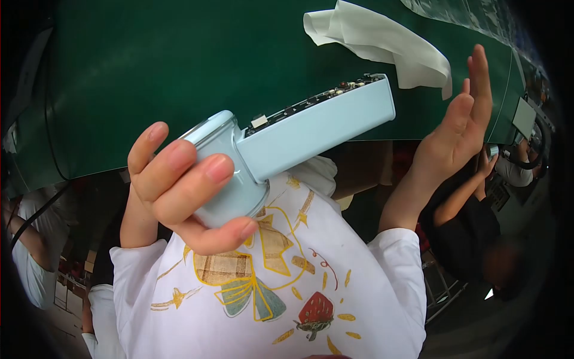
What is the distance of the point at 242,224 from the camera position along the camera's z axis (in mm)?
92

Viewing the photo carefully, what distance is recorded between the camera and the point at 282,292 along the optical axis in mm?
151

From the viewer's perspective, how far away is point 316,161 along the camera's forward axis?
0.34m

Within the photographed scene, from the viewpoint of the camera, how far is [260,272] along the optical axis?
16.1cm

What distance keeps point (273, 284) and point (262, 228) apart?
6.4 cm

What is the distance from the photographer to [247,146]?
95 millimetres

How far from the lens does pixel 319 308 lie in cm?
13.9

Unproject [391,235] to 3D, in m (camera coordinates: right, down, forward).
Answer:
(0.175, 0.099, 0.245)

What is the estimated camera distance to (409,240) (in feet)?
0.76

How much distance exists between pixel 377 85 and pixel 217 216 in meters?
0.12

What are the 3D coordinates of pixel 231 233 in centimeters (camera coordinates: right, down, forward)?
(-2.7, 3.1, 9.0)

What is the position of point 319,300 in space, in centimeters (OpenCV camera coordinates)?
(3.5, 12.2, 14.4)

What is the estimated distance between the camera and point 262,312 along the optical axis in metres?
0.14

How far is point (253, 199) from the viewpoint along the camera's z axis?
0.10 meters
